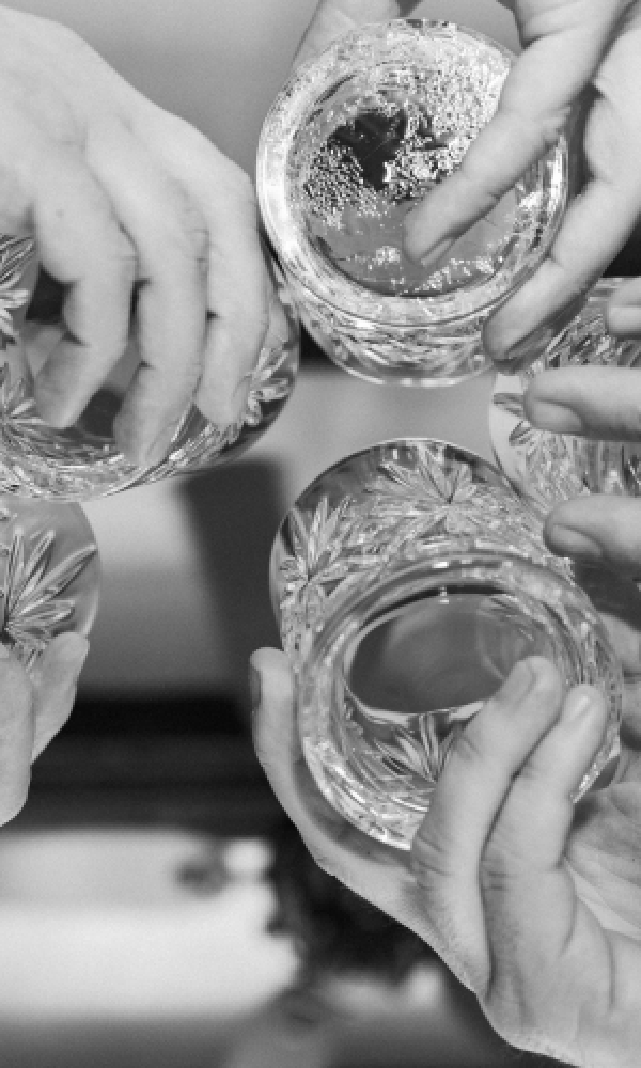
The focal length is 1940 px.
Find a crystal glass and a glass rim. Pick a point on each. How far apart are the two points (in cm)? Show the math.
Crystal glass: pixel (417, 620), depth ≈ 47.0 cm
Glass rim: pixel (315, 263), depth ≈ 50.0 cm
Gap across the image ≈ 9.4 cm
Depth gap = 50.0 - 47.0 = 3.0 cm
Total distance = √(gap across the image² + depth gap²) = √(9.4² + 3.0²) = 9.9 cm
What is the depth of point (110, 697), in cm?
56.1
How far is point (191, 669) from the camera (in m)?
0.564
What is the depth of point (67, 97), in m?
0.492
